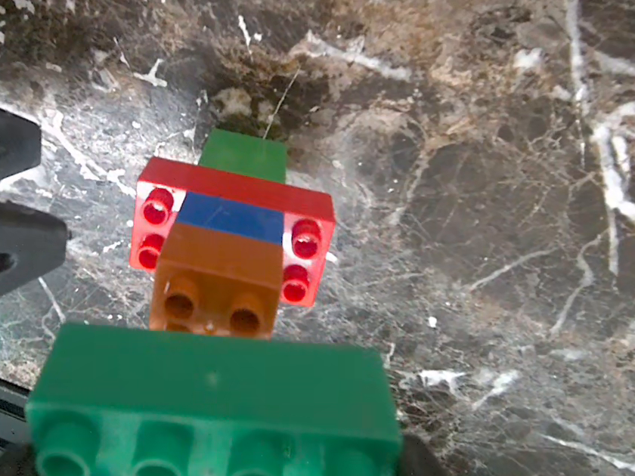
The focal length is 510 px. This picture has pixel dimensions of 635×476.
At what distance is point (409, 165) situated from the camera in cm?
21.8

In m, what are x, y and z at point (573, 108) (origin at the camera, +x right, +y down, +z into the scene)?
(0.093, -0.047, 0.210)

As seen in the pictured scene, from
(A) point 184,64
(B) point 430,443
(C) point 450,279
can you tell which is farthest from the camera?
(B) point 430,443

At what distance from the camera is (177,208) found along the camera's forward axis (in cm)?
15.7

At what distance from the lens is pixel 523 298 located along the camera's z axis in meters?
0.25

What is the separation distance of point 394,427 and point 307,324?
0.530ft

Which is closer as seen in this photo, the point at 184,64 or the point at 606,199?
the point at 184,64

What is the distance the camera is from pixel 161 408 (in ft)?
0.28

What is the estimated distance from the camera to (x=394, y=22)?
19.1cm

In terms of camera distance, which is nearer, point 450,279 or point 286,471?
point 286,471

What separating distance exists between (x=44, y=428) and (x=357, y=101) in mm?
158

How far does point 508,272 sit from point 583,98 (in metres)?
0.07

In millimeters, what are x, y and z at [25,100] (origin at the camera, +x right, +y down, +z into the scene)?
(-126, -55, 194)

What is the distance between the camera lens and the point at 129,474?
8.9cm

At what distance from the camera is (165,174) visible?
0.16 metres

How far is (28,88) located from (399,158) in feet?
0.52

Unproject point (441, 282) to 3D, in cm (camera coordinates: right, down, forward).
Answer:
(5.2, 1.7, 24.5)

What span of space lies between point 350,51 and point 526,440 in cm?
20.5

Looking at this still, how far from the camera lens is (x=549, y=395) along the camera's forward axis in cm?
27.7

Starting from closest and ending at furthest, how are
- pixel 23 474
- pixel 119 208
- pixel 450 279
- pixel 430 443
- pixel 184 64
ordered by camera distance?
pixel 23 474, pixel 184 64, pixel 119 208, pixel 450 279, pixel 430 443

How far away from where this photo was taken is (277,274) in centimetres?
13.7

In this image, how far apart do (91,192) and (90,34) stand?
0.219 feet
